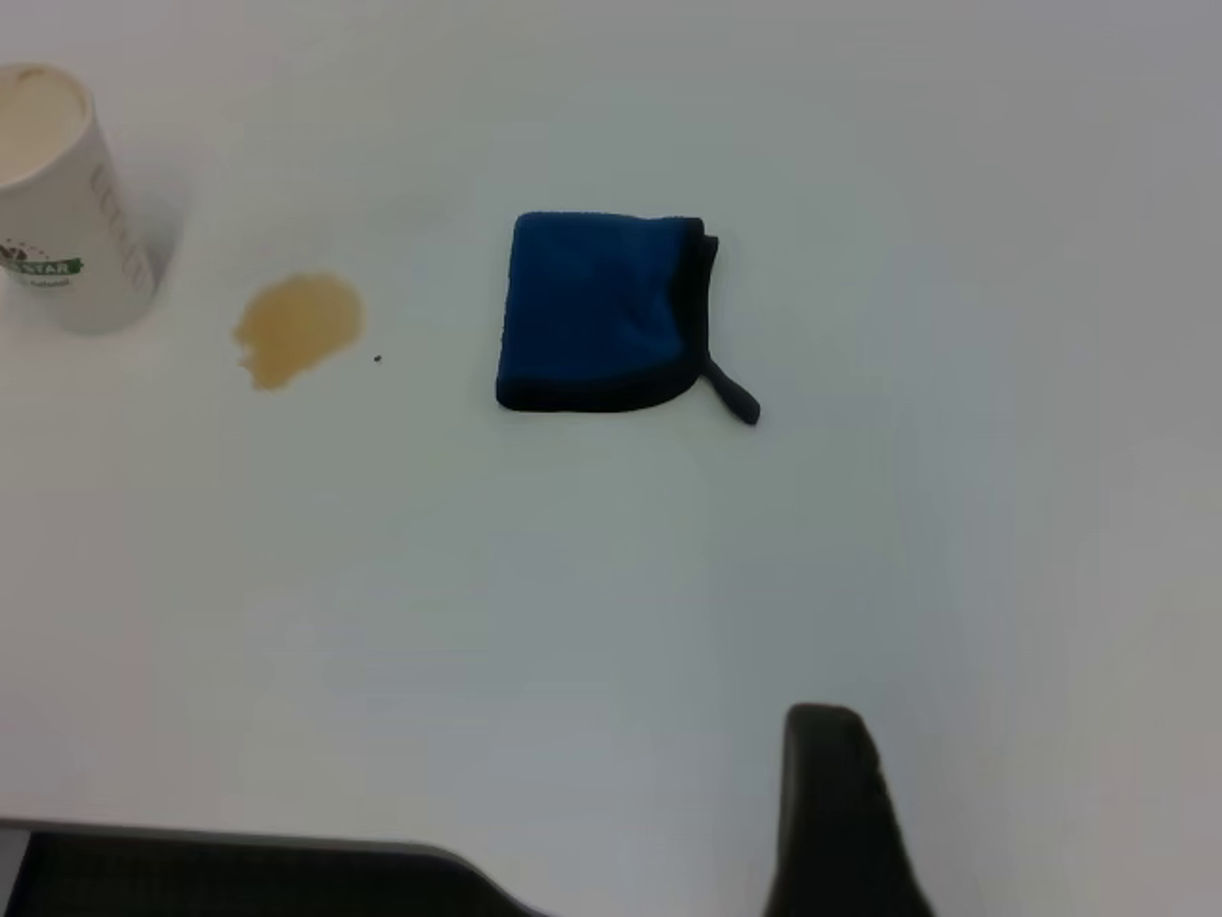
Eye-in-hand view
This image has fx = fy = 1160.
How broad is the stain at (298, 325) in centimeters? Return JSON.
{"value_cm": 6.8}
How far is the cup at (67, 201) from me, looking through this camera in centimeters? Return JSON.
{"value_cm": 53.3}
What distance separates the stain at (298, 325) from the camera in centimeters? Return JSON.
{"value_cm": 60.9}
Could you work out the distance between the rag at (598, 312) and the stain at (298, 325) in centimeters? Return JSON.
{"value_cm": 15.7}
